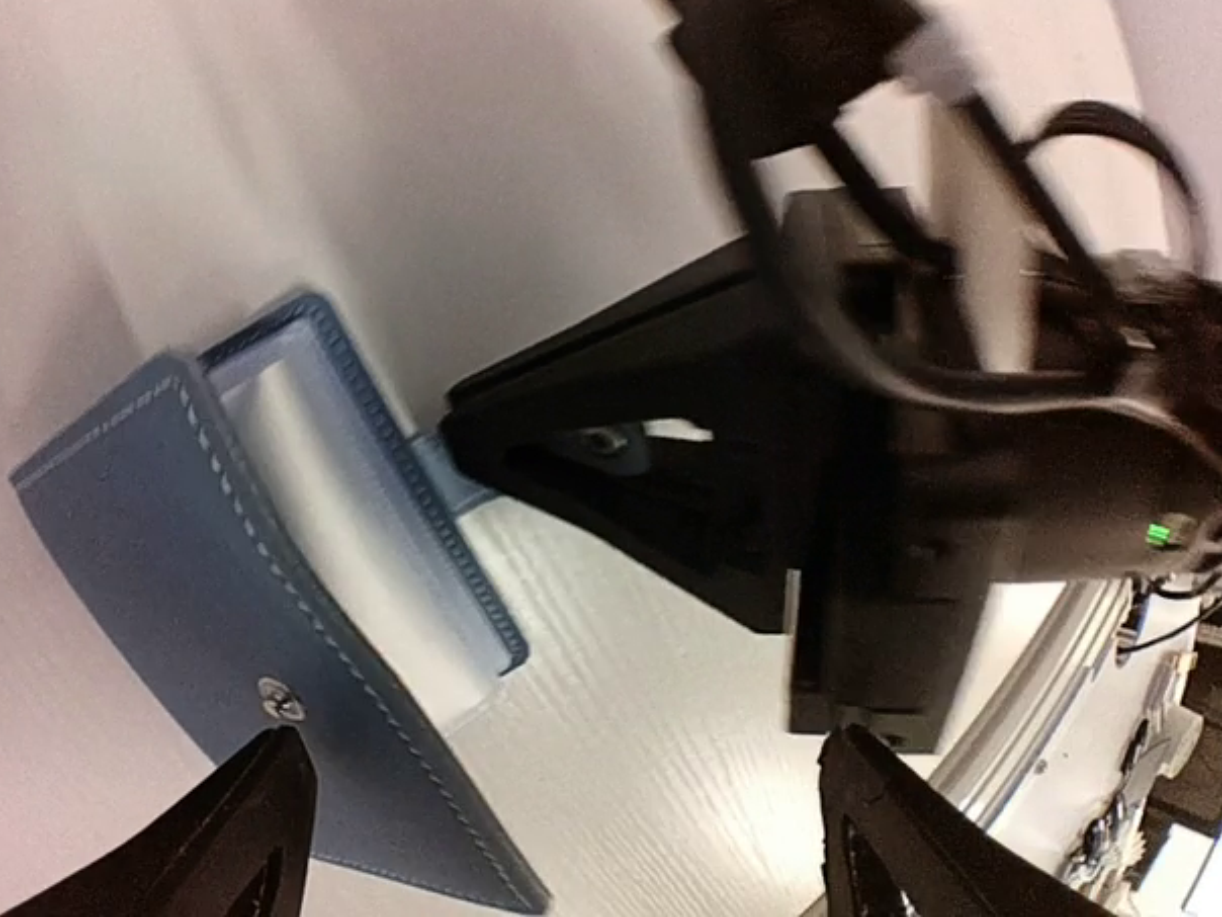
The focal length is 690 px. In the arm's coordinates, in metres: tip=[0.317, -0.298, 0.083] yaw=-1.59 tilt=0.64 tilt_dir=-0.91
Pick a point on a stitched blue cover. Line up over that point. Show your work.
Stitched blue cover: pixel (144, 501)
Spot straight below the gripper: (411, 629)
Gap right in the picture ≈ -0.055 m
Gap up in the picture ≈ 0.040 m
Picture right, in the arm's axes = (cos(yaw), sin(yaw)) = (cos(-1.59), sin(-1.59)) = (-0.019, -1.000)
Picture up, in the arm's axes = (-sin(yaw), cos(yaw)) = (1.000, -0.019)
Move = gap right · picture right + gap up · picture up = -0.055 · (-0.019, -1.000) + 0.040 · (1.000, -0.019) = (0.041, 0.054) m
New position = tip + move = (0.317, -0.298) + (0.041, 0.054) = (0.358, -0.244) m
Distance to move = √(0.041² + 0.054²) = 0.068 m
Lined up before moving (within 0.02 m)? 0.068 ≥ 0.02, so no
